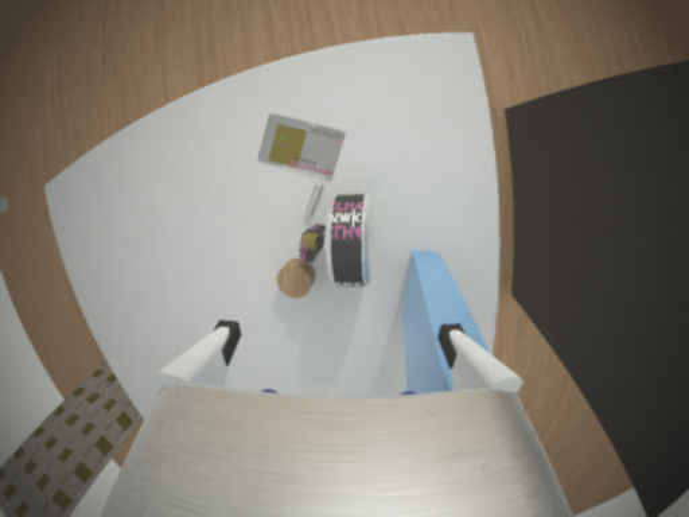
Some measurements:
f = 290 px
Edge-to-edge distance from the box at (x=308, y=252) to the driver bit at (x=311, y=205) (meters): 0.010
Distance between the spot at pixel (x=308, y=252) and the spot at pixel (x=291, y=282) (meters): 0.063
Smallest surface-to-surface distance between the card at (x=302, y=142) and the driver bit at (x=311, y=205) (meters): 0.005
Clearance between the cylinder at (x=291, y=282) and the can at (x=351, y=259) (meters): 0.034
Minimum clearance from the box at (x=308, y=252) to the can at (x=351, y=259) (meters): 0.014
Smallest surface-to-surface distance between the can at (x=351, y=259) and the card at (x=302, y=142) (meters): 0.027
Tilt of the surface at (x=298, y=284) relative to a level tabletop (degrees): 0
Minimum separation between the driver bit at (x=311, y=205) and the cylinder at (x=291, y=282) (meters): 0.054
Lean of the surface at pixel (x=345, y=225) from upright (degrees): 57
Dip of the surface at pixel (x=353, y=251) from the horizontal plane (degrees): 5
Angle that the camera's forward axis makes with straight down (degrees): 21
